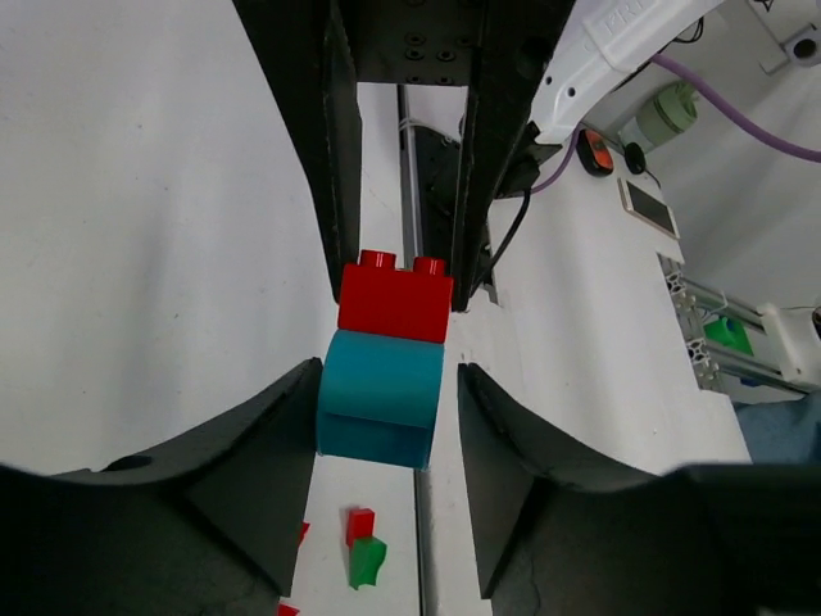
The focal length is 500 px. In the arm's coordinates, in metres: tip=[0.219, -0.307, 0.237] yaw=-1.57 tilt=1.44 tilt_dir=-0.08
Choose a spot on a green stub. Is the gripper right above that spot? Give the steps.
Green stub: at (368, 552)
Spot straight below the gripper: (388, 370)
Gap right in the picture ~ 0.107 m, after correcting for the viewing angle (in raw pixels, the point is left of the landing spot)
Gap up in the picture ~ -0.028 m
Picture right, in the arm's axes = (cos(yaw), sin(yaw)) = (cos(-1.57), sin(-1.57)) = (0.001, -1.000)
Picture up, in the arm's axes = (-sin(yaw), cos(yaw)) = (1.000, 0.001)
Move = gap right * picture right + gap up * picture up = 0.107 * (0.001, -1.000) + (-0.028) * (1.000, 0.001) = (-0.028, -0.107) m
New position = tip + move = (0.219, -0.307) + (-0.028, -0.107) = (0.191, -0.414) m
Distance to move = sqrt((-0.028)**2 + (-0.107)**2) = 0.111 m
Lined up (within 0.02 m)? 0.111 >= 0.02, so no
